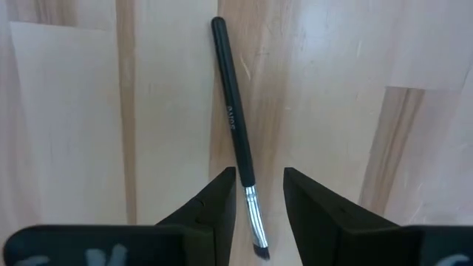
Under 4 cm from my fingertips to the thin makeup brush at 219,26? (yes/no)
No
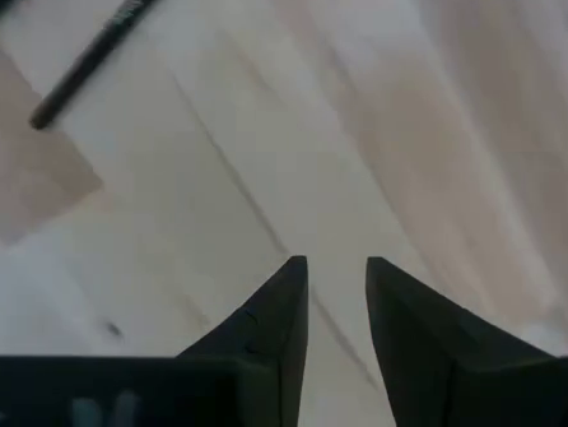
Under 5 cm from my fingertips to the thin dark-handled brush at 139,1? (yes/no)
No
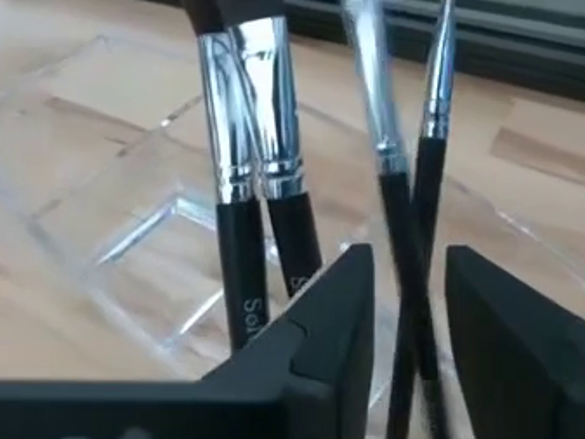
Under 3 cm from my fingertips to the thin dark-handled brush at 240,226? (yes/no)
No
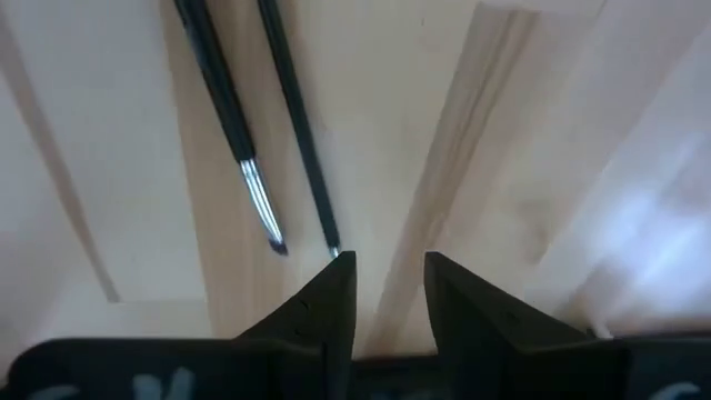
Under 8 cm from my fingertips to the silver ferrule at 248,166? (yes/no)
Yes
